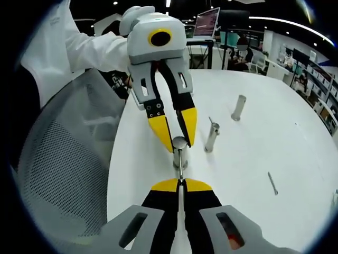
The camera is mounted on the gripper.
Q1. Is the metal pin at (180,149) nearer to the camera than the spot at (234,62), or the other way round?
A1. The metal pin at (180,149) is nearer the lens.

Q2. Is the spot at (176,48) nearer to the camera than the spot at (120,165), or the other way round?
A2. The spot at (176,48) is nearer the lens.

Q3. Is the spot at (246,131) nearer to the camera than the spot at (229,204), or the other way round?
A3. The spot at (229,204) is nearer the lens.

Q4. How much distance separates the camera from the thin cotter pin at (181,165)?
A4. Around 13.2 centimetres.

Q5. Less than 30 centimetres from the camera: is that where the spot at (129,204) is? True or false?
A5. true

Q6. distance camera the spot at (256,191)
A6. 13.4 centimetres from the camera.

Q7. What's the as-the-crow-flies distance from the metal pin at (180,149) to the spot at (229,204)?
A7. It comes to 11.9 centimetres.

